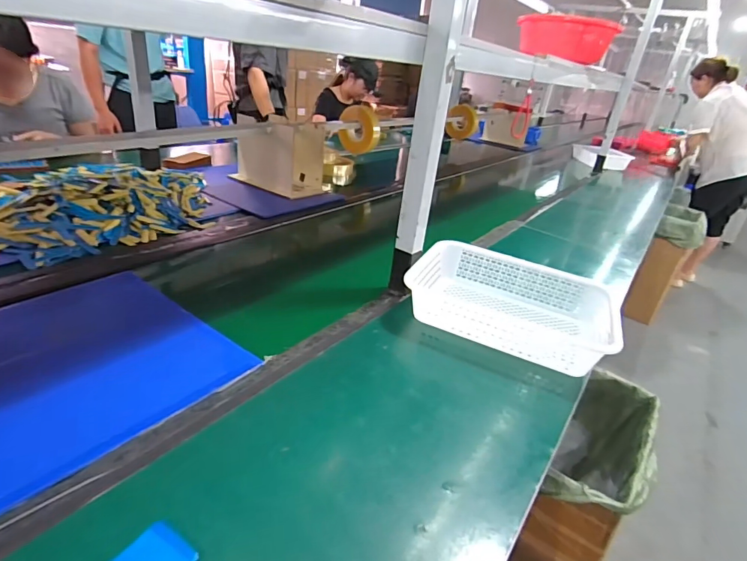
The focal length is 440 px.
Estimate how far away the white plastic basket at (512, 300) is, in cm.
83.0
